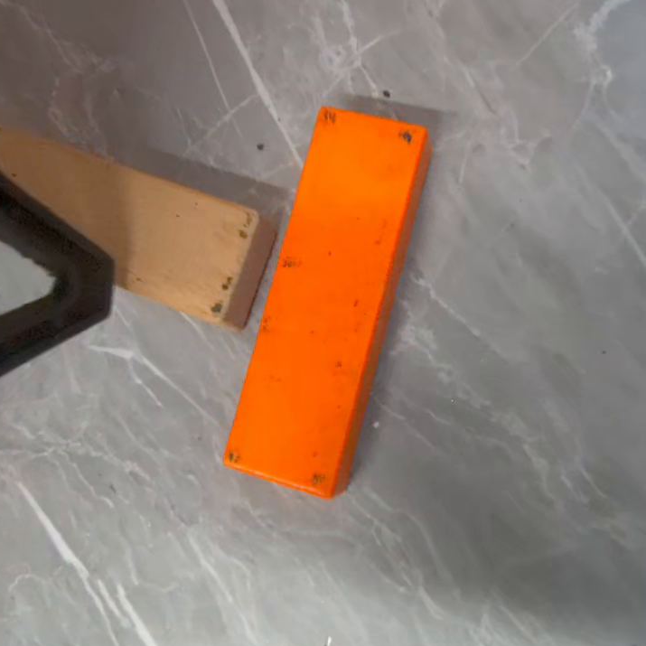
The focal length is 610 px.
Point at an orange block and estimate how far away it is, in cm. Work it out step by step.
Pixel: (344, 246)
Opposite edges: (281, 483), (381, 118)
Span in the image = √((381 − 281)² + (483 − 118)²) = 378 px
True span ≈ 8.8 cm
Distance from the camera = focal length × true span ÷ span in the image = 610 × 8.8 ÷ 378 = 14.2 cm
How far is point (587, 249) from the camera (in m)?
0.156
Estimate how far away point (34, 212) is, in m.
0.126
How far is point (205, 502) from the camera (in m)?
0.163
